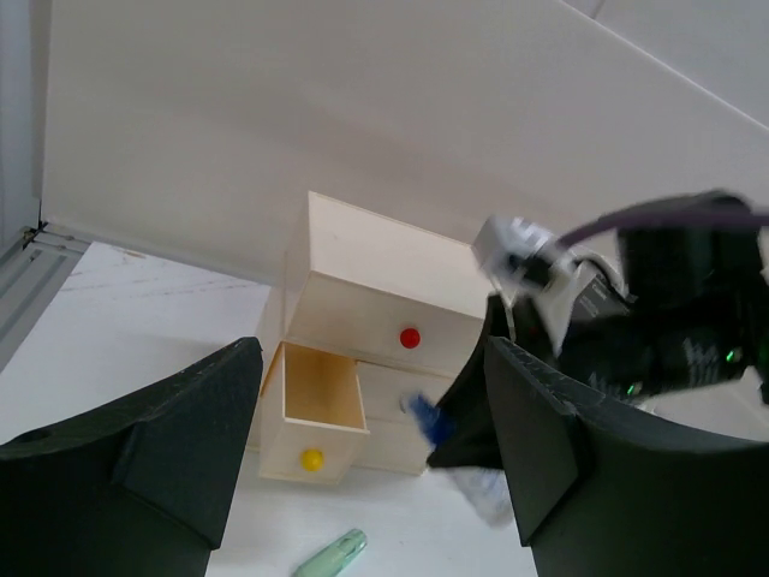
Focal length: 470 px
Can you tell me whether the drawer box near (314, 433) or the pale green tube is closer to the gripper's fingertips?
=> drawer box
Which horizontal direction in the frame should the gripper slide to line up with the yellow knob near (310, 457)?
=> left
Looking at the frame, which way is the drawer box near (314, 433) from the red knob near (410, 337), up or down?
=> down
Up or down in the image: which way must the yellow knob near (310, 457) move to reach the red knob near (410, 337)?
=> up
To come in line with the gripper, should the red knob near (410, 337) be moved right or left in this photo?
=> left
